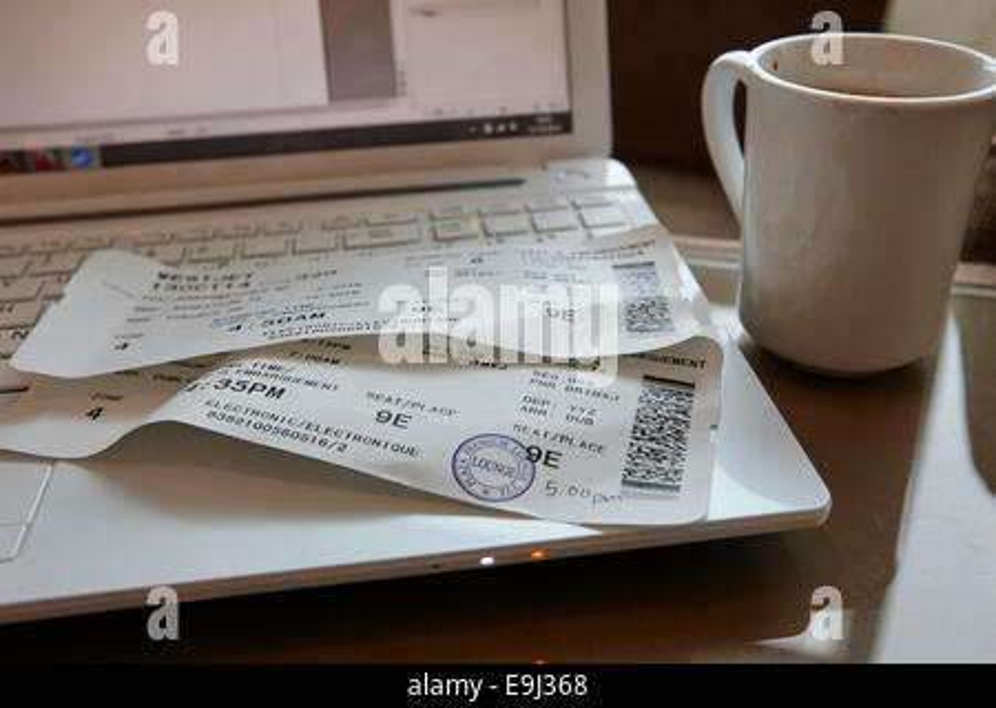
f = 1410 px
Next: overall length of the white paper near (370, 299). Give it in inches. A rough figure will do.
Roughly 8 inches.
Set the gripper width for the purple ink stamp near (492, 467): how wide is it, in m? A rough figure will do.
0.02 metres
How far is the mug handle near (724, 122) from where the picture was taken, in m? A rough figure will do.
Depth: 0.47 metres.
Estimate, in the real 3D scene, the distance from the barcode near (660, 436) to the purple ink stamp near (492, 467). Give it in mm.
approx 48 millimetres
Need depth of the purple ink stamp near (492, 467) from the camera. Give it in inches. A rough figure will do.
Looks like 15 inches.
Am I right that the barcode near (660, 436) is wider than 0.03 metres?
nope
